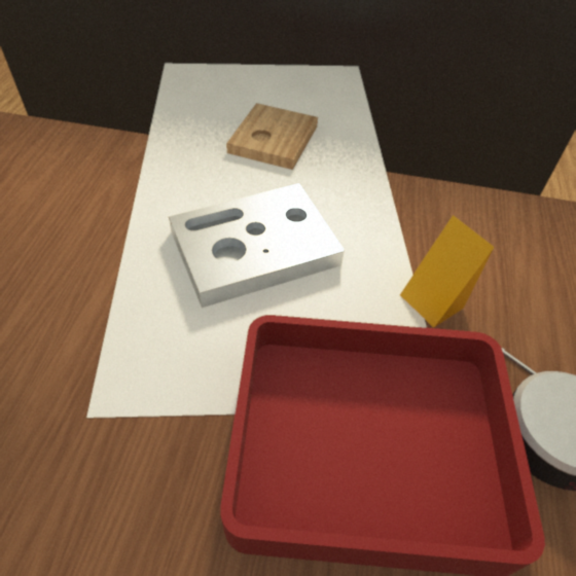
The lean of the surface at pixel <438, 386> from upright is 90 degrees.
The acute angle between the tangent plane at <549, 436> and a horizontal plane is 0 degrees.
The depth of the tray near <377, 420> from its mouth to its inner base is 1.3 inches.
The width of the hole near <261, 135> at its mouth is 0.9 inches.
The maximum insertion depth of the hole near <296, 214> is 0.4 inches.
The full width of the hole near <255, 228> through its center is 0.8 inches.
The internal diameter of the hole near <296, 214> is 0.9 inches.
